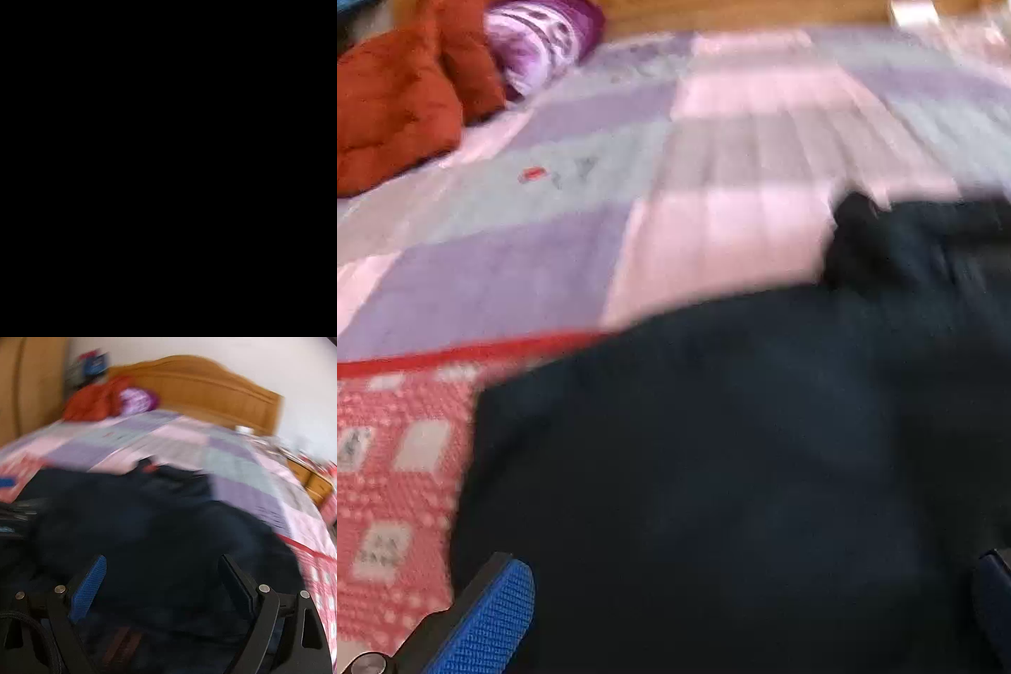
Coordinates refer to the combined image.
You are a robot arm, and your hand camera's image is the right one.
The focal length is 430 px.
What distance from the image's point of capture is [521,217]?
39.8 centimetres

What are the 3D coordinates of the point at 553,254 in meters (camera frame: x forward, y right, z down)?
(0.344, -0.095, -0.065)

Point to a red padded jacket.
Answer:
(379,109)

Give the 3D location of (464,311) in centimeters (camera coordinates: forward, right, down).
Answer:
(31.5, -15.7, -2.2)

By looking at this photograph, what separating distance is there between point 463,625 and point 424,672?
0.02m

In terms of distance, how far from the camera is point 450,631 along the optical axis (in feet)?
0.22

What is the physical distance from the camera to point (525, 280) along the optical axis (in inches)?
12.88

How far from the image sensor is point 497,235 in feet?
1.26

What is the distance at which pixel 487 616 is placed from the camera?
0.08m

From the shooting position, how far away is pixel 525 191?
0.44 m

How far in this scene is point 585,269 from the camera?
32.0 cm

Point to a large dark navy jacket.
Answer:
(861, 448)

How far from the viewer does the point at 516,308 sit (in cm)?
30.4
